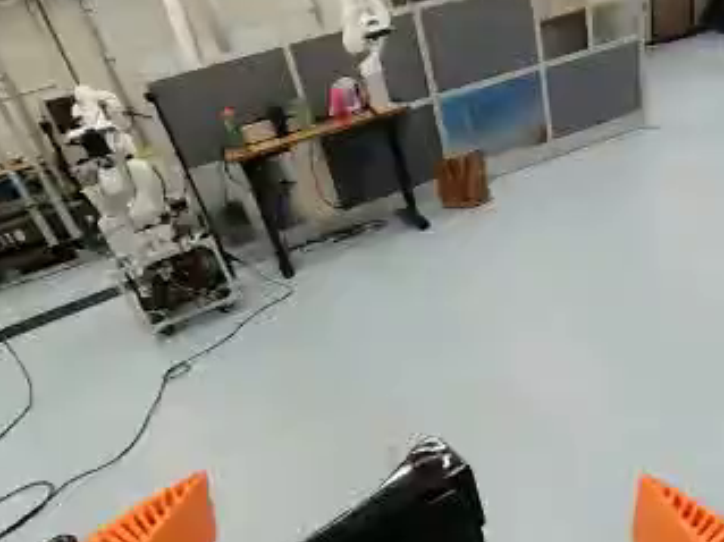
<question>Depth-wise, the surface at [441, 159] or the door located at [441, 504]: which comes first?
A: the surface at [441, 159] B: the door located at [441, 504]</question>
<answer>B</answer>
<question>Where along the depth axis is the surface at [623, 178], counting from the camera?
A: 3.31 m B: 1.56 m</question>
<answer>A</answer>
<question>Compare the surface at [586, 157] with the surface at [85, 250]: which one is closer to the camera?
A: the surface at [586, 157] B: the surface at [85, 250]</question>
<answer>A</answer>
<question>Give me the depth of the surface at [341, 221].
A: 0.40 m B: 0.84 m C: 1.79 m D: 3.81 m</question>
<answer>D</answer>
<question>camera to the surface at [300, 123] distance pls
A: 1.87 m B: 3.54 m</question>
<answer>B</answer>
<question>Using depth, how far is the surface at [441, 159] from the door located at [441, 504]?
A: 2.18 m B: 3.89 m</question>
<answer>B</answer>
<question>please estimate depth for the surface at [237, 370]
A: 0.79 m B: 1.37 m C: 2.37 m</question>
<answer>C</answer>
